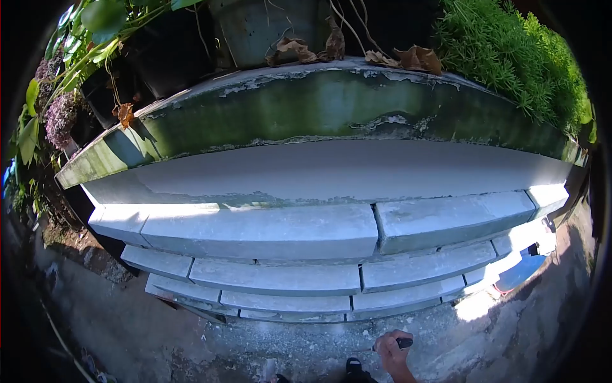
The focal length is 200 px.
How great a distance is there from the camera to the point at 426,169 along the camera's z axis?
1.234 ft

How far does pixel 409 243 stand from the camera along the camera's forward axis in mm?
351

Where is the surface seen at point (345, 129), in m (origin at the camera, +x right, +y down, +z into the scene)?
(0.041, -0.065, 0.194)

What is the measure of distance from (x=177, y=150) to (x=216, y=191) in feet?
0.639

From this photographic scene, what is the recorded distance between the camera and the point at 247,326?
126.5cm

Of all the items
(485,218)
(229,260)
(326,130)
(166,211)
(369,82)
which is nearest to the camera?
(369,82)

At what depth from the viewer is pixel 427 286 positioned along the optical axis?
71.2cm

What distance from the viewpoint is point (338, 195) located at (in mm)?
394

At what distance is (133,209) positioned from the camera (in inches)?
18.40

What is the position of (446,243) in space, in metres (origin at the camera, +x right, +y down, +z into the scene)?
(0.330, 0.119, 0.365)

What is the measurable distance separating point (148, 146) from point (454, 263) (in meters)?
0.874

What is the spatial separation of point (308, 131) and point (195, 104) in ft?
0.419

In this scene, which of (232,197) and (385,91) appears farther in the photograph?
(232,197)

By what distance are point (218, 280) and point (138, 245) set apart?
539 mm

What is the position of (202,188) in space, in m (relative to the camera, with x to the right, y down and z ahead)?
(-0.234, -0.010, 0.398)

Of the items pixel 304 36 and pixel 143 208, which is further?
pixel 143 208

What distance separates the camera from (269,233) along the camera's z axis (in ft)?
1.217

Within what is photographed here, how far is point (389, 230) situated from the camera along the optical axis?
34.4 cm

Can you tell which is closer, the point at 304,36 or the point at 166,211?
the point at 304,36

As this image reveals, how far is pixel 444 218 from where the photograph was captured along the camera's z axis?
0.337m

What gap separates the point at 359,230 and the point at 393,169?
0.482ft

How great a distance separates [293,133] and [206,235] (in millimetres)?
313

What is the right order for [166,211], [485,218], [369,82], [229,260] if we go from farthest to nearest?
[229,260]
[166,211]
[485,218]
[369,82]
